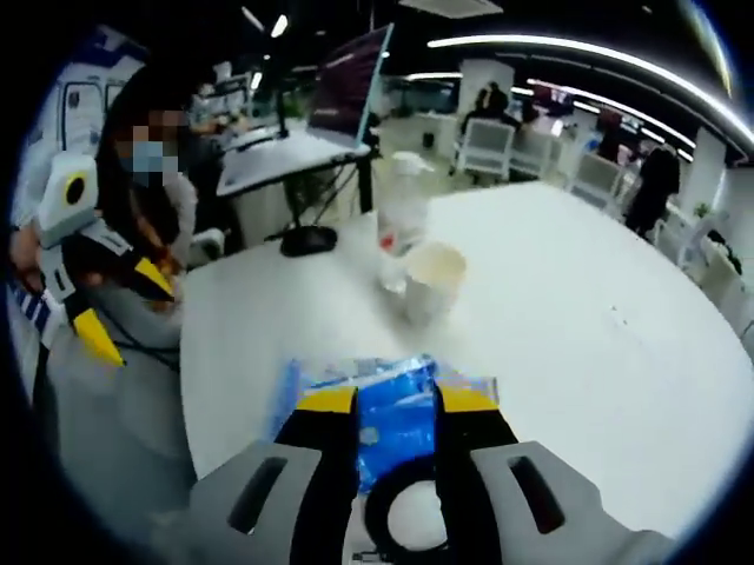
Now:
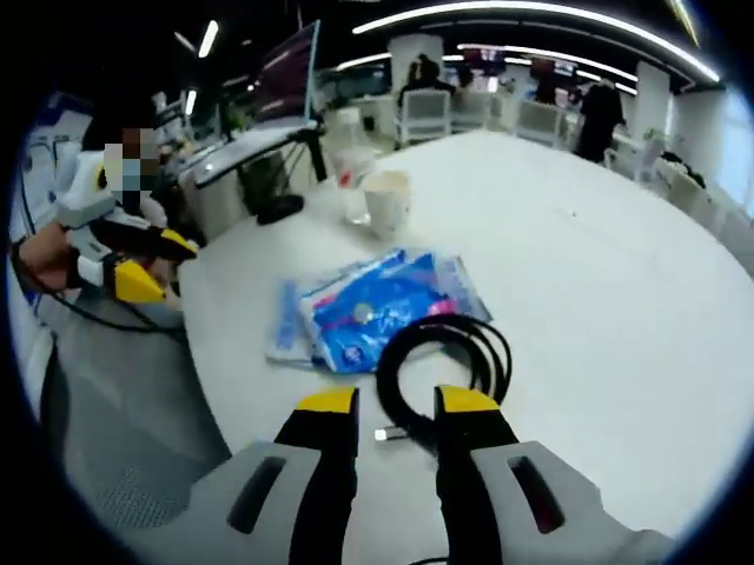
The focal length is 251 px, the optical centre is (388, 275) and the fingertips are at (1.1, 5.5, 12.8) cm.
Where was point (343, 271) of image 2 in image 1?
[359, 365]
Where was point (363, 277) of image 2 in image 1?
[380, 385]
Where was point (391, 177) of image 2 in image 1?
[440, 259]
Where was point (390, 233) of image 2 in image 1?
[425, 323]
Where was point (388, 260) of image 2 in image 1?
[414, 369]
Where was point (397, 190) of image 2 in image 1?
[444, 281]
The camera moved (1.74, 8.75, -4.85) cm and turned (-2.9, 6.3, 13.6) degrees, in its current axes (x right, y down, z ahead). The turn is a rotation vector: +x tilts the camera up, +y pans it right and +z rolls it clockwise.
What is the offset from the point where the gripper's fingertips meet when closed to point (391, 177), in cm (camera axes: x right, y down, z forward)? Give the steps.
Same point in image 1: (440, 259)
Lens distortion: too large to triangulate
Depth by eye: about 31.8 cm
Right of the camera: about 0.4 cm
Down from the camera: about -13.2 cm
From the fingertips = (right, down, depth) - fingertips = (0.4, -13.2, 31.8) - (1.1, 5.5, 12.8) = (-0.7, -18.7, 19.0) cm
Between the fingers? no
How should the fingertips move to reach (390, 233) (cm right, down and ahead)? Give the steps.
Same point in image 1: (425, 323)
Lens distortion: small
Corrected for the turn = (425, 323) rotated by (2.9, -6.3, -13.6) degrees = (406, 303)
Disparity in y = 303 - 233 = 70 px
Pixels from centre = 303 - 275 = 28 px
Depth = (focal length * move down - pixels from centre * move ahead) / disparity = (251 * 8.75 - 28 * (-4.85)) / 70 = (2196.25 - (-135.8)) / 70 = 2332.05 / 70 = 33.3 cm
Right of the camera = (x - centre x) * depth / focal length = (390 - 388) * 33.3 / 251 = 0.3 cm
Down from the camera = (y - centre y) * depth / focal length = (233 - 275) * 33.3 / 251 = -5.6 cm
From the fingertips = (right, down, depth) - fingertips = (0.3, -5.6, 33.3) - (1.1, 5.5, 12.8) = (-0.8, -11.1, 20.5) cm
Between the fingers? no
